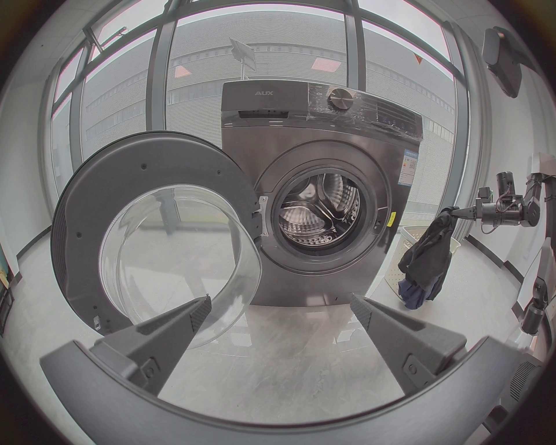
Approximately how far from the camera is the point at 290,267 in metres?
0.536

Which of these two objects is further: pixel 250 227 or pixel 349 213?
pixel 349 213

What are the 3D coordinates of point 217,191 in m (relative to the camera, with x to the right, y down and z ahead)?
(-0.113, -0.058, 0.272)

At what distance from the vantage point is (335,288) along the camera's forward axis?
584 millimetres

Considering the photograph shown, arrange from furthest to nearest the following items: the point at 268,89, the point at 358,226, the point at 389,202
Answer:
the point at 358,226, the point at 389,202, the point at 268,89

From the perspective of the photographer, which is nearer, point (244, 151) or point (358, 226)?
point (244, 151)

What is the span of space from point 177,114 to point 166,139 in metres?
1.194

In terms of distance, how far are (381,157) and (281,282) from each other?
544mm

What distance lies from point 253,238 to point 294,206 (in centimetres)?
39.4

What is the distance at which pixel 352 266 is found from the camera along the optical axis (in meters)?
0.529

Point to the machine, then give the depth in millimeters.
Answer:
(324, 198), 714 millimeters

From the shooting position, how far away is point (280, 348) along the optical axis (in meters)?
0.482

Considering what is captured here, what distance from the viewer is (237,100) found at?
293 millimetres

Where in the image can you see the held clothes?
(428, 261)

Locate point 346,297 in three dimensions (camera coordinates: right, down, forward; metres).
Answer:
(0.326, 0.356, 0.622)

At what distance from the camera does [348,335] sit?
51.3 centimetres

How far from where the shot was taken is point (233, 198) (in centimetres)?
30.9

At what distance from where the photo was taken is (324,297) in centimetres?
61.1

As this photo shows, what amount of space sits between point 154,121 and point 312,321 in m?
1.610
